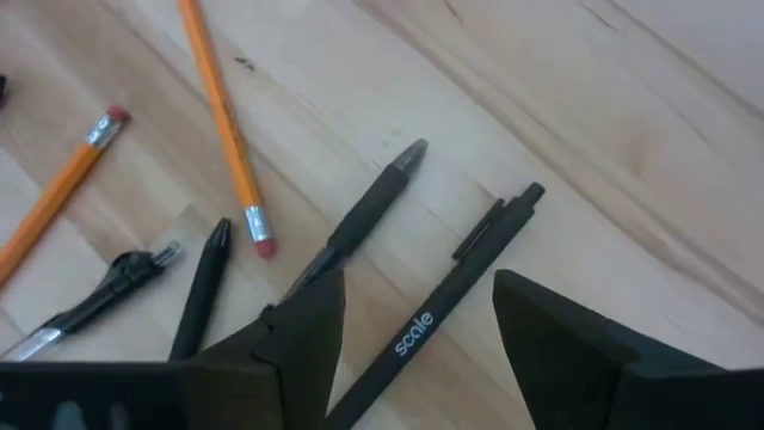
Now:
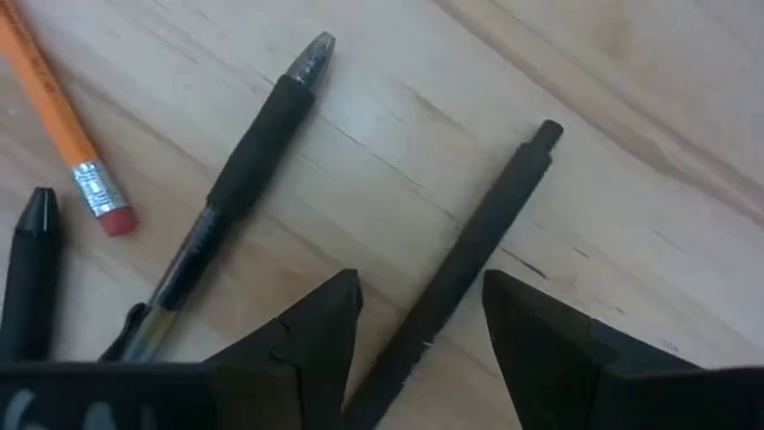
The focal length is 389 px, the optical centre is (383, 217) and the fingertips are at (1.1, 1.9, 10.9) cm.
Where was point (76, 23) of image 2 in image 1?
[263, 117]
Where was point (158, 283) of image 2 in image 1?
[284, 294]
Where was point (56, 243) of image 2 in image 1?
[225, 256]
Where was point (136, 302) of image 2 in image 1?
[267, 304]
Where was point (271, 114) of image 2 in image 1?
[378, 188]
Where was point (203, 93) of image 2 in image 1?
[335, 170]
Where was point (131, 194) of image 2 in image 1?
[277, 231]
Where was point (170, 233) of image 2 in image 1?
[297, 261]
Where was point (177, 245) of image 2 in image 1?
[301, 270]
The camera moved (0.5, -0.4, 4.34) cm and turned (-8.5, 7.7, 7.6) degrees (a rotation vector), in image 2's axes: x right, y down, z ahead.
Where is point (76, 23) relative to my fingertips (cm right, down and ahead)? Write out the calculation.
Match in image 1: (263, 117)
Lens distortion: small
Without the rotation = (263, 117) rotated by (8.5, -7.7, -7.6) degrees = (177, 68)
Parallax in x = 177 − 76 = 101 px
Pixels from centre = 177 − 383 = -206 px
Depth = (focal length × move right − pixels from centre × move ahead) / parallax = (389 × 0.5 − (-206) × 4.34) / 101 = (194.5 − (-894.04)) / 101 = 1088.54 / 101 = 10.8 cm
Right of the camera = (x − centre x) × depth / focal length = (76 − 383) × 10.8 / 389 = -8.5 cm
Down from the camera = (y − centre y) × depth / focal length = (23 − 217) × 10.8 / 389 = -5.4 cm
From the fingertips = (right, down, depth) − fingertips = (-8.5, -5.4, 10.8) − (1.1, 1.9, 10.9) = (-9.6, -7.3, -0.1) cm
Between the fingers? no
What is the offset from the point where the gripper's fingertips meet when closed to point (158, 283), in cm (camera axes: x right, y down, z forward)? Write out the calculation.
Match in image 1: (284, 294)
Lens distortion: small
Without the rotation = (284, 294) rotated by (8.5, -7.7, -7.6) degrees = (237, 254)
Parallax in x = 237 − 158 = 79 px
Pixels from centre = 237 − 383 = -146 px
Depth = (focal length × move right − pixels from centre × move ahead) / parallax = (389 × 0.5 − (-146) × 4.34) / 79 = (194.5 − (-633.64)) / 79 = 828.14 / 79 = 10.5 cm
Right of the camera = (x − centre x) × depth / focal length = (158 − 383) × 10.5 / 389 = -6.1 cm
Down from the camera = (y − centre y) × depth / focal length = (283 − 217) × 10.5 / 389 = 1.8 cm
From the fingertips = (right, down, depth) − fingertips = (-6.1, 1.8, 10.5) − (1.1, 1.9, 10.9) = (-7.2, -0.1, -0.4) cm
Between the fingers? no
